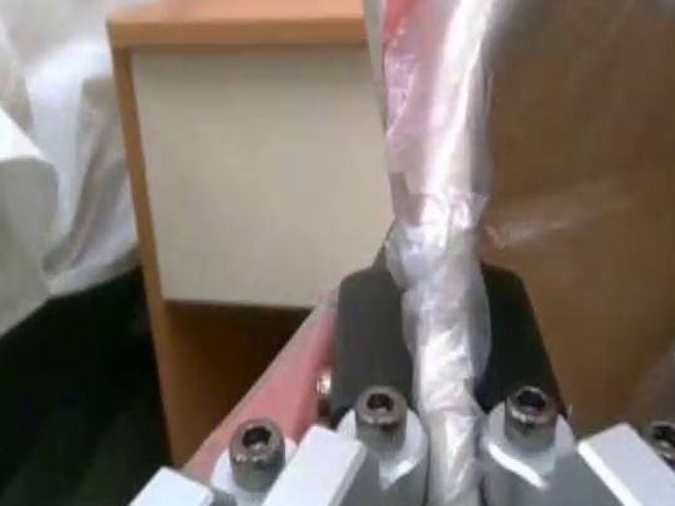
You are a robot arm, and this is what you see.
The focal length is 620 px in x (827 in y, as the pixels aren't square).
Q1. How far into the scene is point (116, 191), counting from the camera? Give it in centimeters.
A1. Roughly 54.1 cm from the viewpoint.

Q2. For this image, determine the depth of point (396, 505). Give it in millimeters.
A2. 98 mm.

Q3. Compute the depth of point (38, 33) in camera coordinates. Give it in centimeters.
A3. 48.5 cm from the camera.

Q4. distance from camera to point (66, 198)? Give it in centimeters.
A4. I'd say 47.8 cm.

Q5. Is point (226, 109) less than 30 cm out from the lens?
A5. no

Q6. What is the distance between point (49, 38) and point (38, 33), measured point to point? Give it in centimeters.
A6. Around 1.2 cm.

